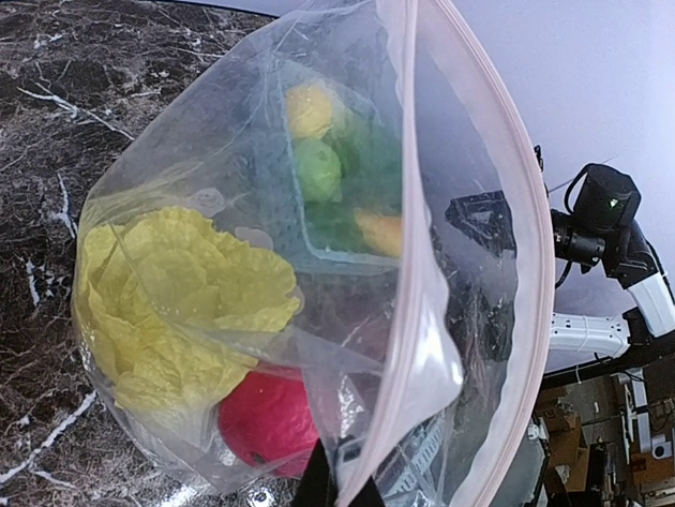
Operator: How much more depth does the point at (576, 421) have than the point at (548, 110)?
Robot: roughly 204.2cm
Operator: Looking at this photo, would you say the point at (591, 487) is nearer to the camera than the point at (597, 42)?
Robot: no
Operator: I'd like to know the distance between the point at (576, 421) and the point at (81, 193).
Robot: roughly 376.0cm
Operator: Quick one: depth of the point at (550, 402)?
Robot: roughly 264.6cm
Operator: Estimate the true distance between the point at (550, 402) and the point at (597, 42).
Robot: roughly 305.1cm
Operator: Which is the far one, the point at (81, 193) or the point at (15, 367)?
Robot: the point at (81, 193)
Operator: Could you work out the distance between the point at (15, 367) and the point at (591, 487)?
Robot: roughly 382.6cm
